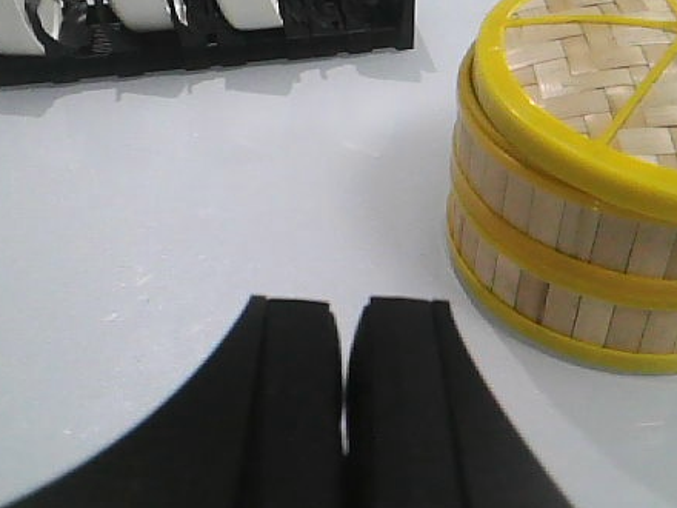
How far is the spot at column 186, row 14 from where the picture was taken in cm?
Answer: roughly 70.5 cm
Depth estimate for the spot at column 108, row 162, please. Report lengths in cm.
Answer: roughly 60.1 cm
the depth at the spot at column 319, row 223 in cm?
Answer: roughly 54.2 cm
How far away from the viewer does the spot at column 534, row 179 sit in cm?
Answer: roughly 38.4 cm
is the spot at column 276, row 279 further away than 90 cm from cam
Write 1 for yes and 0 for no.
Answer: 0
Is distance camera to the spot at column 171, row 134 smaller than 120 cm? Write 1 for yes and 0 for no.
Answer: 1
